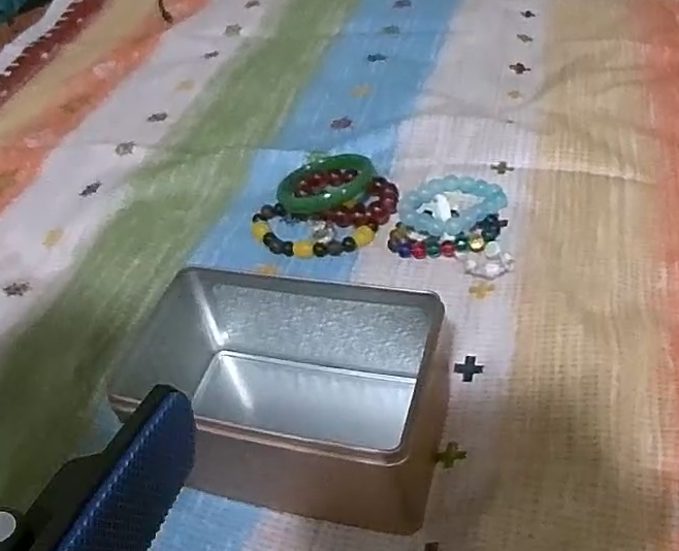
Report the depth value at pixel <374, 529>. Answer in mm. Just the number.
274

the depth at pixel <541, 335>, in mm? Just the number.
339

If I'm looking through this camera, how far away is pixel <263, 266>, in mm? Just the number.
421

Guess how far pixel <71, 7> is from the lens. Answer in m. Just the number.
0.849

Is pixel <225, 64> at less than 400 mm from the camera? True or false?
false

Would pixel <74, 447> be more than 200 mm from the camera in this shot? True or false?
true

